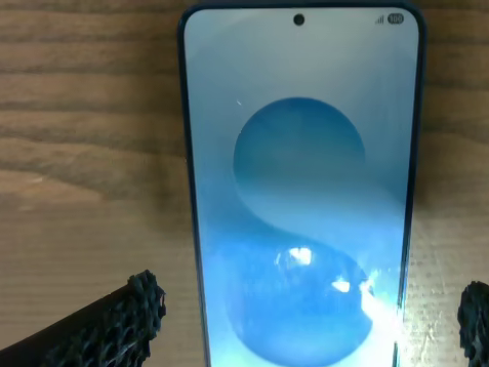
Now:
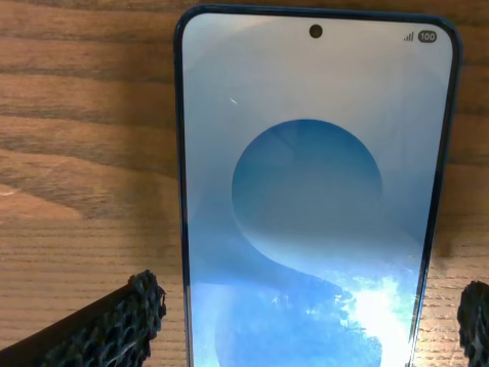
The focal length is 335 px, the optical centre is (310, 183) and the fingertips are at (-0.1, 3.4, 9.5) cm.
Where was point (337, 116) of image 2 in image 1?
[323, 94]
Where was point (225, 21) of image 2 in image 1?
[220, 15]
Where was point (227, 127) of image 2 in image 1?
[227, 109]
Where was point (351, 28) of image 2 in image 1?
[329, 15]
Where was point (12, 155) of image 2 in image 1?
[40, 146]
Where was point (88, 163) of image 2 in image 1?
[107, 149]
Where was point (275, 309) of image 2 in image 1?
[278, 272]
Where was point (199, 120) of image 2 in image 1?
[203, 105]
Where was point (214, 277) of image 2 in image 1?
[222, 244]
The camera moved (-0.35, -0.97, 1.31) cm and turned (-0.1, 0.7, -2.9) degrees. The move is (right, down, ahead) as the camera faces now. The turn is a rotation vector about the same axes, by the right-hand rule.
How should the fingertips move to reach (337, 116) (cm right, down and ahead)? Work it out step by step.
In image 1: (323, 94)
Lens distortion: small
With the camera's turn undone = (323, 94) rotated by (0.1, -0.7, 2.9) degrees = (323, 94)
Disparity in y = 94 - 116 = -22 px
Pixels from centre = 94 - 183 = -89 px
Depth = (focal length * move down - pixels from centre * move ahead) / disparity = (335 * (-0.97) - (-89) * 1.31) / (-22) = (-324.95 - (-116.59)) / (-22) = -208.36 / (-22) = 9.5 cm
Right of the camera = (x - centre x) * depth / focal length = (337 - 310) * 9.5 / 335 = 0.8 cm
Down from the camera = (y - centre y) * depth / focal length = (116 - 183) * 9.5 / 335 = -1.9 cm
Offset = (right, down, depth) - fingertips = (0.8, -1.9, 9.5) - (-0.1, 3.4, 9.5) = (0.9, -5.3, 0.0) cm
Between the fingers? no
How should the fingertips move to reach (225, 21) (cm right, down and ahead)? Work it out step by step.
In image 1: (220, 15)
Lens distortion: small
With the camera's turn undone = (220, 15) rotated by (0.1, -0.7, 2.9) degrees = (224, 9)
Disparity in y = 9 - 21 = -12 px
Pixels from centre = 9 - 183 = -174 px
Depth = (focal length * move down - pixels from centre * move ahead) / disparity = (335 * (-0.97) - (-174) * 1.31) / (-12) = (-324.95 - (-227.94)) / (-12) = -97.01 / (-12) = 8.1 cm
Right of the camera = (x - centre x) * depth / focal length = (225 - 310) * 8.1 / 335 = -2.1 cm
Down from the camera = (y - centre y) * depth / focal length = (21 - 183) * 8.1 / 335 = -3.9 cm
Offset = (right, down, depth) - fingertips = (-2.1, -3.9, 8.1) - (-0.1, 3.4, 9.5) = (-2.0, -7.3, -1.4) cm
Between the fingers? no
